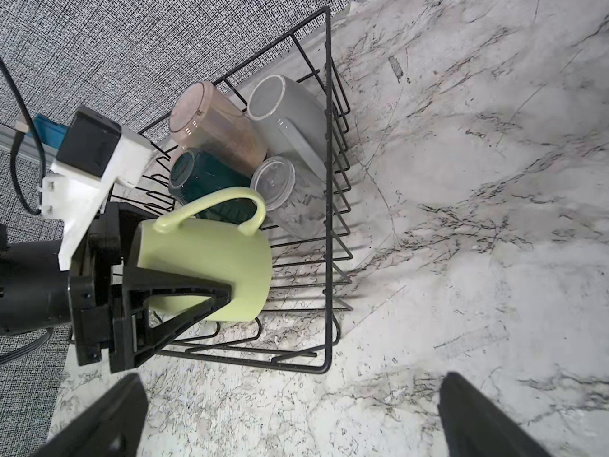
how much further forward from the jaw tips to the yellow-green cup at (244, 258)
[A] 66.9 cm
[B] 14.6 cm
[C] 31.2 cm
B
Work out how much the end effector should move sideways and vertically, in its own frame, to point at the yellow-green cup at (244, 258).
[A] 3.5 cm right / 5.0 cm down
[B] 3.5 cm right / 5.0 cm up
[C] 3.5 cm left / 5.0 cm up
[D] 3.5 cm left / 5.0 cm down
D
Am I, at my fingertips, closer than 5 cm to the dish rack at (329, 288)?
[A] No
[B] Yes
A
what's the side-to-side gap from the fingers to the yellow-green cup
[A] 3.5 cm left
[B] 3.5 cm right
A
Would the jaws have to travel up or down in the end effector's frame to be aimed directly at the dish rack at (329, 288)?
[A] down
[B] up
A
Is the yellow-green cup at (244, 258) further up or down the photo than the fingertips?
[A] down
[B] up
B
